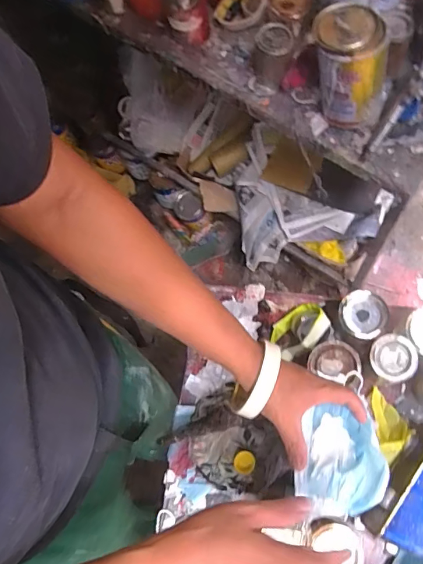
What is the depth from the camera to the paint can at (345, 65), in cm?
71.9
